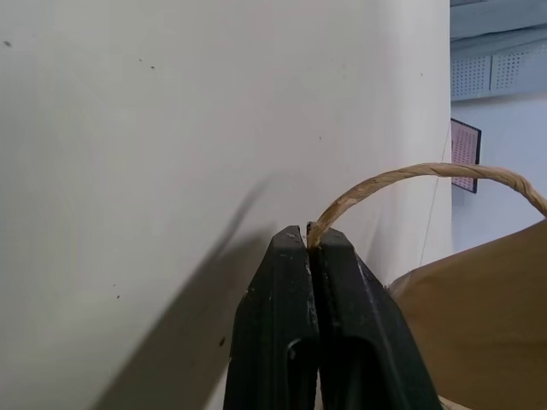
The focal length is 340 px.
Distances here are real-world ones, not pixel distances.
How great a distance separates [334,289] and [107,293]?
0.046 m

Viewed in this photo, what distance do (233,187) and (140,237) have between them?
32 millimetres

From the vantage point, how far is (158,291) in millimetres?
77

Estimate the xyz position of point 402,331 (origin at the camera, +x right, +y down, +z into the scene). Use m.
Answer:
(0.025, 0.024, 0.062)

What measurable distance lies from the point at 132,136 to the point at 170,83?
16mm

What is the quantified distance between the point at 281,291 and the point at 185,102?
0.049 meters

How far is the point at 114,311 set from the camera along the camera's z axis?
6.9cm

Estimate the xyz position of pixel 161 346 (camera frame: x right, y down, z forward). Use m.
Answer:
(-0.025, 0.033, 0.078)

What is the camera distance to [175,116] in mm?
78

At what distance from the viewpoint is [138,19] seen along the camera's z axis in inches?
2.73

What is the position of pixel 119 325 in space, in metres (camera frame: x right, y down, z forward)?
(-0.032, 0.025, 0.070)

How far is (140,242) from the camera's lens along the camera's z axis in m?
0.073

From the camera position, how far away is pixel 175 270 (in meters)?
0.080

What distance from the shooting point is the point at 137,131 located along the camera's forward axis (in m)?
0.071

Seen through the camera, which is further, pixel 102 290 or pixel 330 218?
pixel 330 218

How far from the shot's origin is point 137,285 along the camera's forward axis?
73mm

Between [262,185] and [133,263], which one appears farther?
[262,185]

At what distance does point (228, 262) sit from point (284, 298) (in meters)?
0.034

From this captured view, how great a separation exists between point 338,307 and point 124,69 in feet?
0.208

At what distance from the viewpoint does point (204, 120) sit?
0.280 ft
